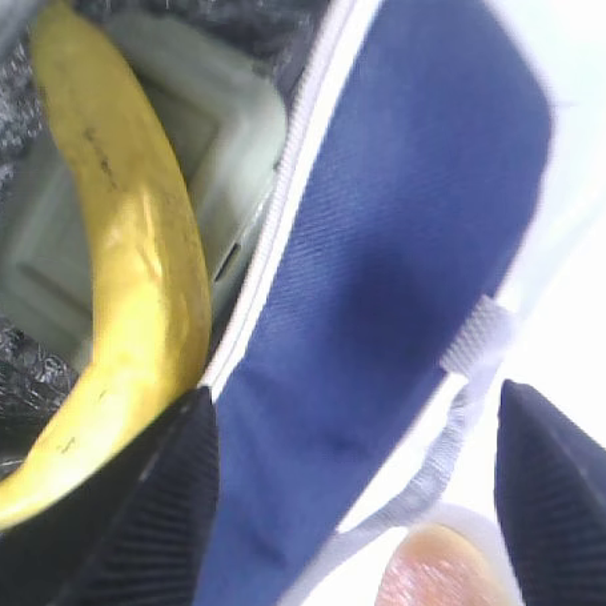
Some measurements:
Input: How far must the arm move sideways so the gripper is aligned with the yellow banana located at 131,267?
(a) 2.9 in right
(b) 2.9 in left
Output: b
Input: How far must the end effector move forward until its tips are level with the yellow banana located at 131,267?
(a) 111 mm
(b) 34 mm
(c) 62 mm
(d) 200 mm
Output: a
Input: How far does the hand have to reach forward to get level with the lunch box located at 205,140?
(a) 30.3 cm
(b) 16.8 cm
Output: b
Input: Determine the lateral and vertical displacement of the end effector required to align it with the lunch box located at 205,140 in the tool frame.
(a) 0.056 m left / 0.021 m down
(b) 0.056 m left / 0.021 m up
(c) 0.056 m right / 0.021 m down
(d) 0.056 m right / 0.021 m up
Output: b
